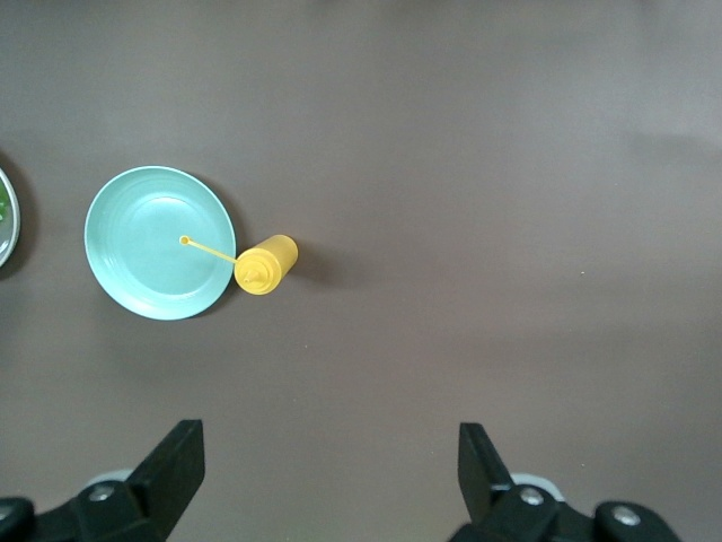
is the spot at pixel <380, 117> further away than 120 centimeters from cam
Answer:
No
